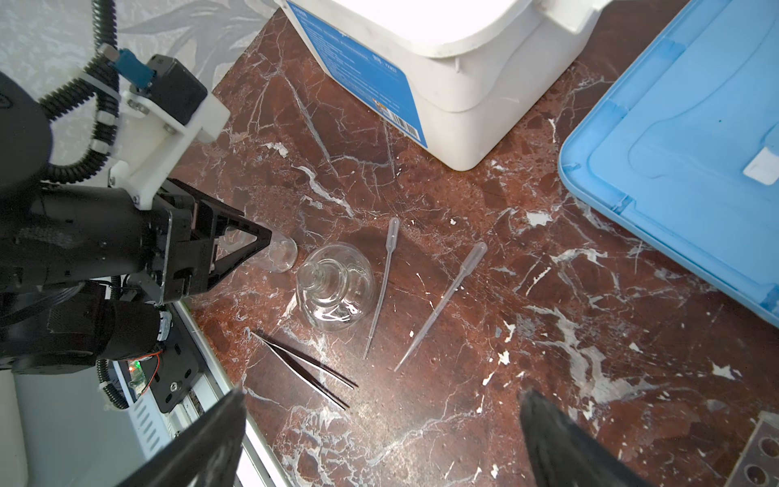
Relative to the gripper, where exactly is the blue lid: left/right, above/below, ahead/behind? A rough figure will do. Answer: Right 10 in; up 2 in; forward 7 in
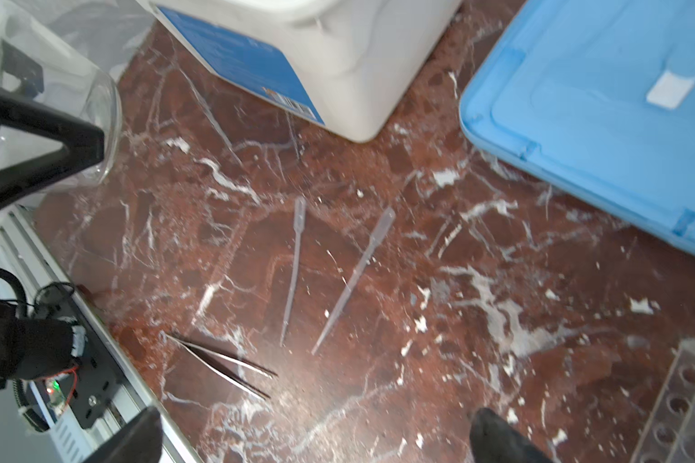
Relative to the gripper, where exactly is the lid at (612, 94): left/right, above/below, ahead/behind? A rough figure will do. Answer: Right 9 in; up 3 in; forward 8 in
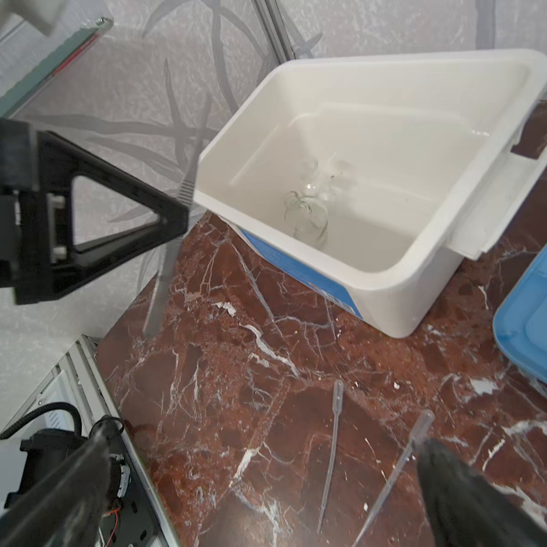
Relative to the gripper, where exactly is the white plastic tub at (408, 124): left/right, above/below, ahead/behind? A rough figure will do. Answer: Right 7 in; up 3 in; forward 13 in
